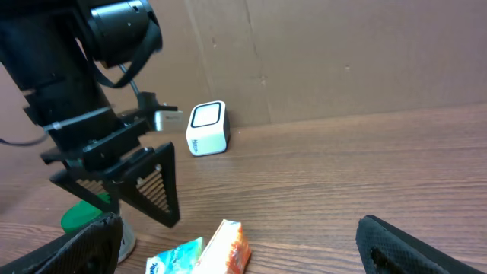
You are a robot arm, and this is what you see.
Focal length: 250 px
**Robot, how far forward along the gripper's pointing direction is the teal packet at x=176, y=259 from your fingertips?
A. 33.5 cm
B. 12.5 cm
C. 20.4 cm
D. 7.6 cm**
B

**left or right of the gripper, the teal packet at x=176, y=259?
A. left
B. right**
A

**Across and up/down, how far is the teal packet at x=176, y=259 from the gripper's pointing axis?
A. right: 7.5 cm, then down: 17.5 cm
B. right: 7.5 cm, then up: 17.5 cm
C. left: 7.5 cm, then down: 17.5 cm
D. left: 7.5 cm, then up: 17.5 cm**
C

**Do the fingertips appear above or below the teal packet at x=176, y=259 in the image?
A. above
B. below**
A

